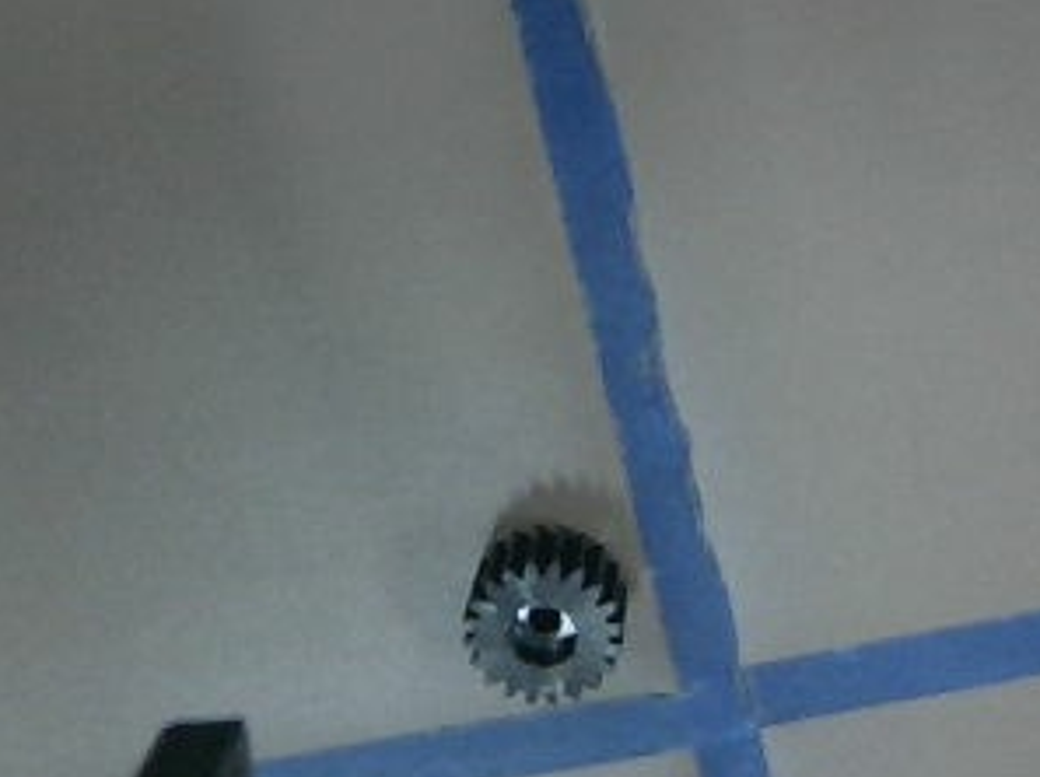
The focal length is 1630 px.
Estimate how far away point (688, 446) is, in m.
0.222
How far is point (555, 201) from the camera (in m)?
0.214
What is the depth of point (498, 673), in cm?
22.5
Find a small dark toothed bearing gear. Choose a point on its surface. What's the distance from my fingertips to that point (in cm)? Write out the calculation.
Where the fingertips would meet: pixel (736, 747), depth ~ 16.0 cm
Small dark toothed bearing gear: pixel (544, 624), depth ~ 22.4 cm
Forward = object depth - fingertip depth = 22.4 - 16.0 = 6.4 cm
Right of the fingertips ~ -2.2 cm
Down from the fingertips ~ 0.6 cm
Total distance = sqrt(forward**2 + right**2 + down**2) = sqrt(6.4**2 + (-2.2)**2 + 0.6**2) = 6.8 cm
